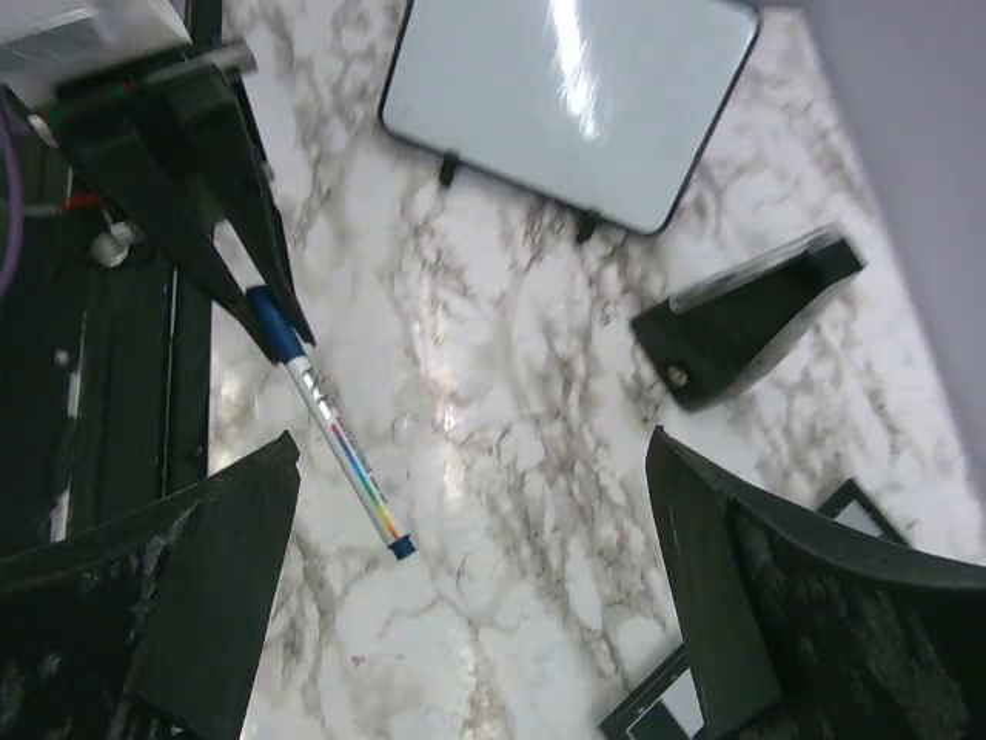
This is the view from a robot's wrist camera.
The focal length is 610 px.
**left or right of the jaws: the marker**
left

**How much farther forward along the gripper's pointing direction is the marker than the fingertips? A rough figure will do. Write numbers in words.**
eleven centimetres

